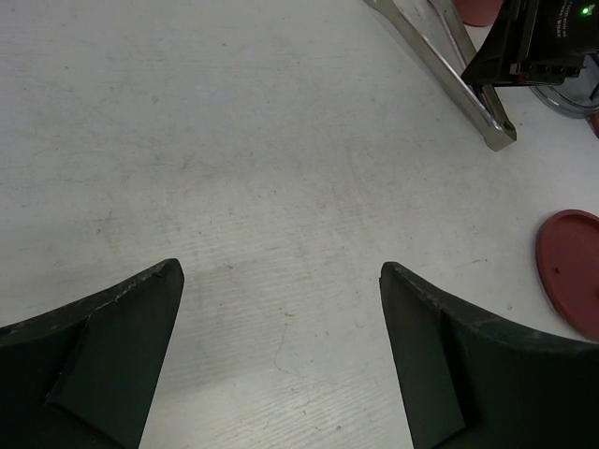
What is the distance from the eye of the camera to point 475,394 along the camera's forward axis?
7.2 cm

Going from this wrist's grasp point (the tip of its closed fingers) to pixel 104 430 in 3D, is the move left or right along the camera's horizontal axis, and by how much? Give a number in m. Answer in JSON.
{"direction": "left", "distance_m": 0.042}

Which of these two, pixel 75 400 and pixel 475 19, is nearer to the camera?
pixel 75 400

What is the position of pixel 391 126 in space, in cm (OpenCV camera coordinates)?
(10.1, -10.4, 37.5)

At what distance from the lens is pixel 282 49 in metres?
0.363

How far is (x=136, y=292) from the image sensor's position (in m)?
0.109

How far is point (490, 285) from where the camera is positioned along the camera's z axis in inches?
13.70

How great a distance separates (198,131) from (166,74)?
6.0cm

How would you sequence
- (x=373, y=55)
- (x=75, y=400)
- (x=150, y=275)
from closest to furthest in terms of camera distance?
(x=75, y=400), (x=150, y=275), (x=373, y=55)

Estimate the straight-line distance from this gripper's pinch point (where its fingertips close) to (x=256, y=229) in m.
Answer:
0.145

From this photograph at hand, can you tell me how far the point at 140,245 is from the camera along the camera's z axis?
0.855 ft

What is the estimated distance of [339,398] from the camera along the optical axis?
26.9 cm

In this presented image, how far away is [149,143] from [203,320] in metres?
0.143

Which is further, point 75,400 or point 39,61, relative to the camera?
point 39,61

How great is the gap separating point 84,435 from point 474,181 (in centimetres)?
39.9

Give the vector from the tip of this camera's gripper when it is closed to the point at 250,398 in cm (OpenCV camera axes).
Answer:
(-2.4, 10.0, 10.1)

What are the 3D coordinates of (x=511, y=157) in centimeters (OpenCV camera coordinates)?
(25.2, -8.1, 41.9)

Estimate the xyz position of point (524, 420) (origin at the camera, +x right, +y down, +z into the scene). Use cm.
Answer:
(3.9, 3.2, 6.0)

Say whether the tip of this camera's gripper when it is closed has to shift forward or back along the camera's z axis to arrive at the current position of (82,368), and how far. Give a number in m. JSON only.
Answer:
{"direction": "back", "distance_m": 0.067}

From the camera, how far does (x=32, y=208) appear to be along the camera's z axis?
0.808ft

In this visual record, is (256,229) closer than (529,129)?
Yes

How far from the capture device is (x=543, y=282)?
367 millimetres

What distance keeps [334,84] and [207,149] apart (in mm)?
154

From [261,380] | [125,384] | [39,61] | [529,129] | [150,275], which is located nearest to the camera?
[125,384]

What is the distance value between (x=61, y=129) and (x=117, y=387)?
0.241 meters

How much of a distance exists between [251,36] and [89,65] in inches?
5.88

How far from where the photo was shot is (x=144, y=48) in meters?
0.314
